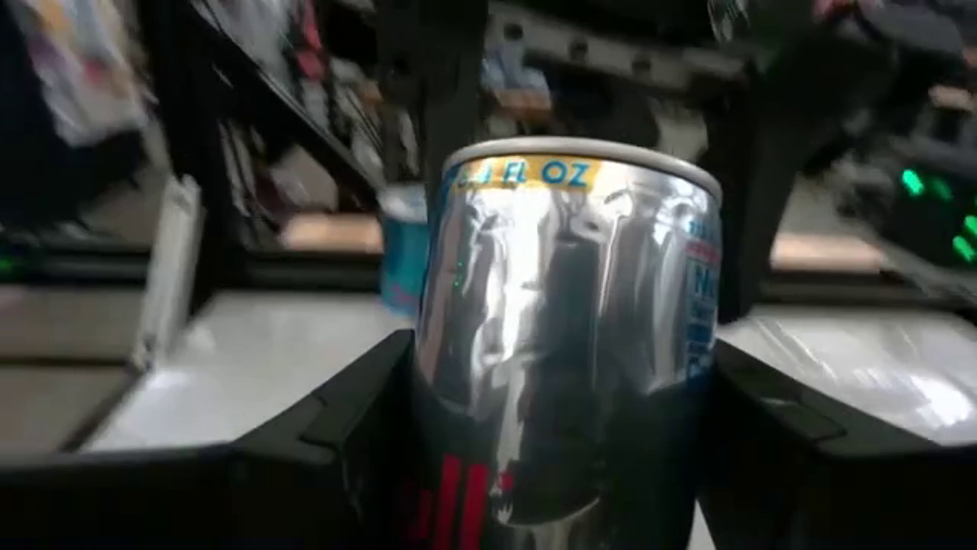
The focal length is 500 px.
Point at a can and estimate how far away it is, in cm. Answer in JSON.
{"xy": [568, 321], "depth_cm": 6.7}
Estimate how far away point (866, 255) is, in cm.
57.8
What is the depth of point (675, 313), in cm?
7.1
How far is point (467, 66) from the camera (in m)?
0.119
